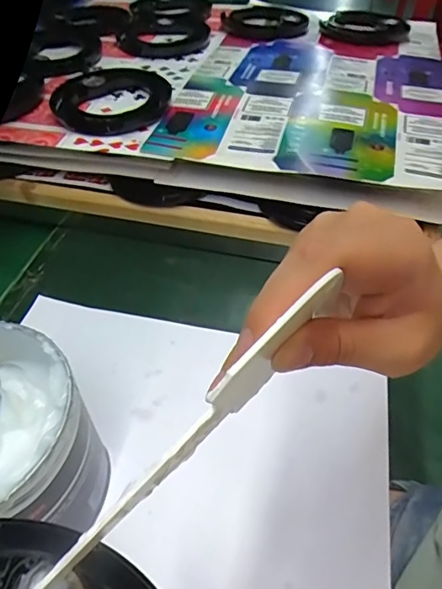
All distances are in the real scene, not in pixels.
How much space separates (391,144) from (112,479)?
0.400 m

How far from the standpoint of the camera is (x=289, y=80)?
1.843ft

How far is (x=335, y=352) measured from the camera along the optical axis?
174 millimetres

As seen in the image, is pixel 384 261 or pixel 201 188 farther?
pixel 201 188

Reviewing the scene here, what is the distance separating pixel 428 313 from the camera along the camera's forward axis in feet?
0.592

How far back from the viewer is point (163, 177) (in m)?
0.491

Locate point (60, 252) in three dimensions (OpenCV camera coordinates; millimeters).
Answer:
(-171, -44, 506)

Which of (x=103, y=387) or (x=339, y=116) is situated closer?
(x=103, y=387)

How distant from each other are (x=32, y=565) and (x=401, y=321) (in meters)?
0.161

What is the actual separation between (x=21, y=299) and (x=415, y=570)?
42.1 cm

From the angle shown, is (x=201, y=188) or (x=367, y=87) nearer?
(x=201, y=188)

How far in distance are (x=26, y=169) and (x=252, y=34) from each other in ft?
1.211

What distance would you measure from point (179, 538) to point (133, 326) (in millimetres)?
190

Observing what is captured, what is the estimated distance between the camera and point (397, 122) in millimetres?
502

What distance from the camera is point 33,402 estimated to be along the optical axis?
0.990 ft

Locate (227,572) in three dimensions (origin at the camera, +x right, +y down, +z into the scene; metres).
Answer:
(0.004, 0.170, 0.290)

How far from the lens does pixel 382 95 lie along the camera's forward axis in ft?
1.806

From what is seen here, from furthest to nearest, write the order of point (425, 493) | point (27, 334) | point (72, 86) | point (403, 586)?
point (72, 86) > point (425, 493) > point (403, 586) > point (27, 334)

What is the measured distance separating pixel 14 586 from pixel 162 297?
312 mm

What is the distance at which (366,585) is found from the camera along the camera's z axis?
286 millimetres

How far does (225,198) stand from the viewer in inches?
19.03

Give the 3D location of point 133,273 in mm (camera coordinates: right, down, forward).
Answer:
(-90, -22, 488)

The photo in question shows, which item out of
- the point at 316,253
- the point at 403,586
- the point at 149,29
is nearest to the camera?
the point at 316,253
